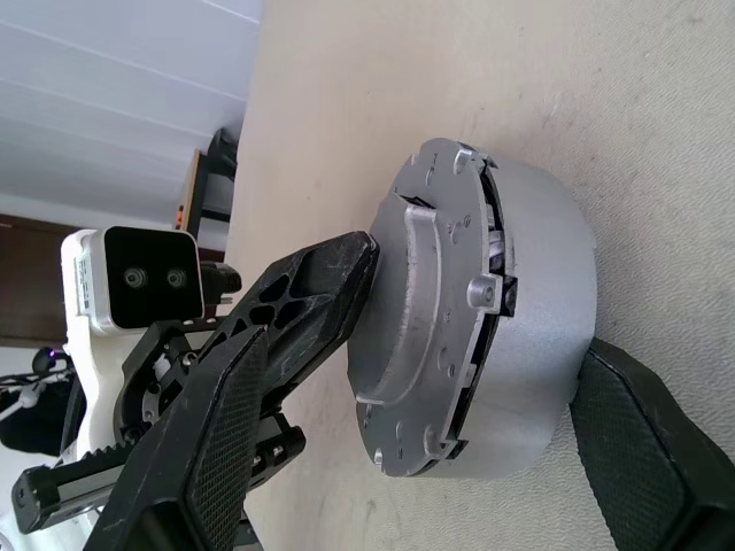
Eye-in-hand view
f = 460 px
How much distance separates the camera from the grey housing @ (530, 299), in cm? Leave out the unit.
8.5

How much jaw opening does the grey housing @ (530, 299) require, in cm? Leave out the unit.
5.4

